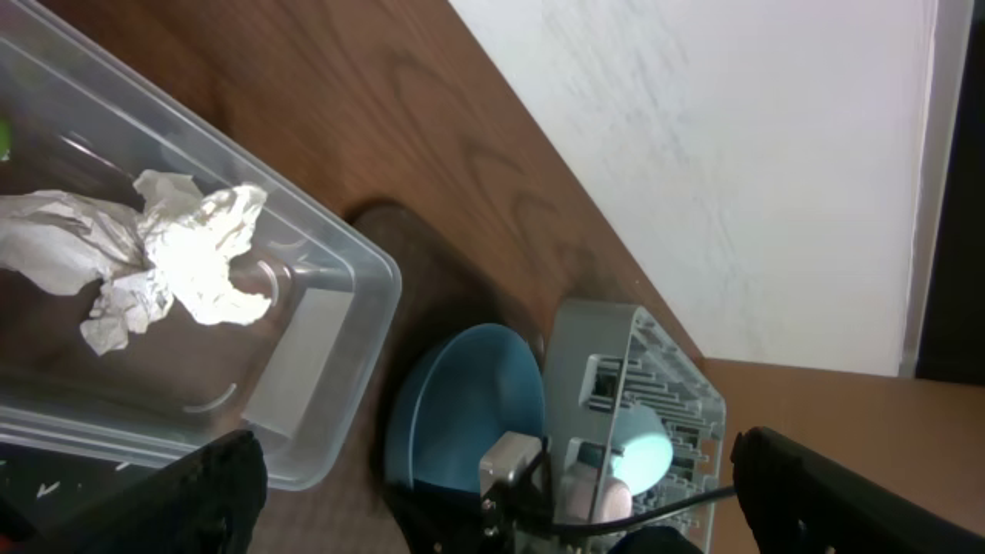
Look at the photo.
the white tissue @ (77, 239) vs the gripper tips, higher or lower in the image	higher
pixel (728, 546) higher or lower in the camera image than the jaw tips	lower
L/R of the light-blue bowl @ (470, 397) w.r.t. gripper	left
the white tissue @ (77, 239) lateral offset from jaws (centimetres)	18.7 to the left
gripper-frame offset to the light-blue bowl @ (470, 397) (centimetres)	2.5 to the left; 24.5 down; 31.4 forward
